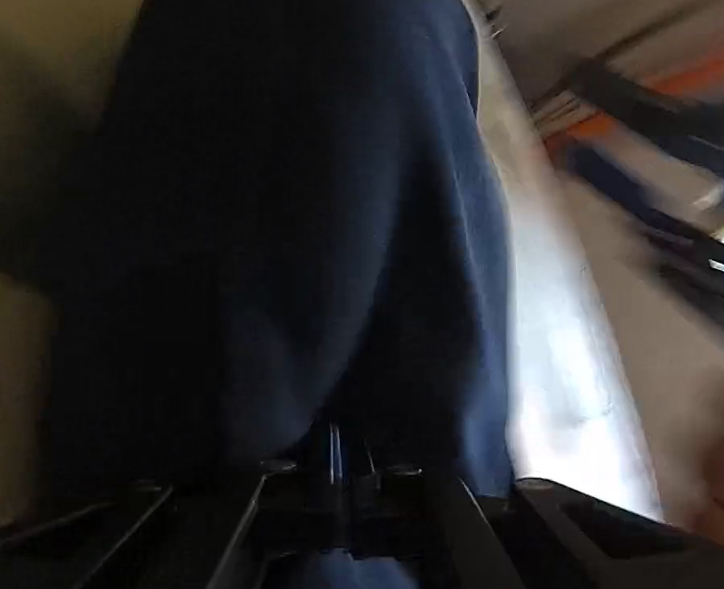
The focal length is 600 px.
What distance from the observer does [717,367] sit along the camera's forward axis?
1.52 meters

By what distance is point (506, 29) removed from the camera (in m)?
1.81

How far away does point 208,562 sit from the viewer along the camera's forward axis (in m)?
0.07

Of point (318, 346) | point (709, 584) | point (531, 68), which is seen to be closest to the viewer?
point (709, 584)

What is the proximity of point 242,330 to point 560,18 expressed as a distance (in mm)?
2058

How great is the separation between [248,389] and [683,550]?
3.03 inches

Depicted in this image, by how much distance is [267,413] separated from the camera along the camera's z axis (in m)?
0.11

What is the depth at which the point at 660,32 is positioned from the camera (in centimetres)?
166.3

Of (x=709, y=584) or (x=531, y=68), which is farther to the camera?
(x=531, y=68)

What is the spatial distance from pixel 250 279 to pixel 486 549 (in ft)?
0.20

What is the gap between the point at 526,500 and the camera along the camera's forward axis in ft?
0.29

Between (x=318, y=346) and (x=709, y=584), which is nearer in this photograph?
(x=709, y=584)

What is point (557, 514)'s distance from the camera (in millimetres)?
84

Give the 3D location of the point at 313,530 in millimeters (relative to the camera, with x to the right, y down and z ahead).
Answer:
(-7, 38, 91)

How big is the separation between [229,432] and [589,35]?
2101 millimetres

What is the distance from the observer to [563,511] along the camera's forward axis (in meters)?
0.09

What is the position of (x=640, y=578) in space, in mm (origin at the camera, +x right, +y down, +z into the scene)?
(36, 36, 65)

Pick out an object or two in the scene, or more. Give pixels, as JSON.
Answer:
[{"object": "folded navy blue garment", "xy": [287, 174]}]
